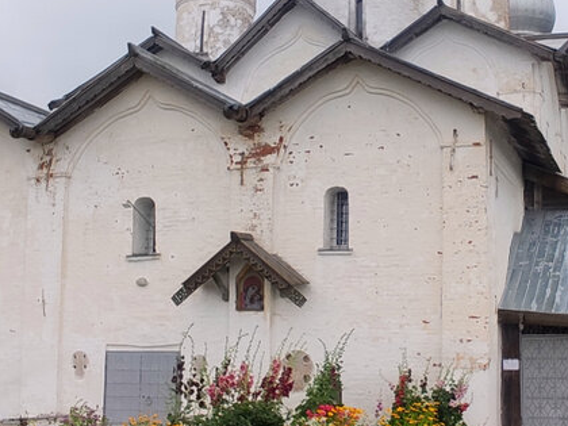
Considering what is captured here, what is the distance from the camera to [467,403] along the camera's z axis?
43.8ft

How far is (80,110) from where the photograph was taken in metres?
16.6

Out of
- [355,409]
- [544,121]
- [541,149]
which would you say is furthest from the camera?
[544,121]

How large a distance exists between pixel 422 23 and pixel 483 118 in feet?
15.4

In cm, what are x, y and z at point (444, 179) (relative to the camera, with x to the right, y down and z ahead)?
(214, -46, 1447)

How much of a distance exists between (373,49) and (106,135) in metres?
4.58

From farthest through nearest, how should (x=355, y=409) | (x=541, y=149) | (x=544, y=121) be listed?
1. (x=544, y=121)
2. (x=541, y=149)
3. (x=355, y=409)

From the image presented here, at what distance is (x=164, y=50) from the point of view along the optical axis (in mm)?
20036

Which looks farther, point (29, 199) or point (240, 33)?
point (240, 33)

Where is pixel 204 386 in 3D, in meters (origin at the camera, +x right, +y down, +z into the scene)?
(-0.92, 2.00, 12.77)

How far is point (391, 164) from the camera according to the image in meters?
14.8

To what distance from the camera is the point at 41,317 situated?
16434mm

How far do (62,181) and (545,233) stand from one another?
7491 mm

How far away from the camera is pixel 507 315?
1471 centimetres

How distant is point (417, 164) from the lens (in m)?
14.7

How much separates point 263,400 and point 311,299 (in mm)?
4720

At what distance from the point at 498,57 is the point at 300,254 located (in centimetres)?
584

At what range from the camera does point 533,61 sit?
60.1 feet

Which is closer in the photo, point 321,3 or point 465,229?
point 465,229

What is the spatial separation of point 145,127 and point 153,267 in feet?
7.09

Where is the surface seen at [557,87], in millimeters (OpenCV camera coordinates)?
(5246, -2416, 20622)

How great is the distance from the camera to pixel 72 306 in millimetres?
16342

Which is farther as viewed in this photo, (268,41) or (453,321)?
(268,41)
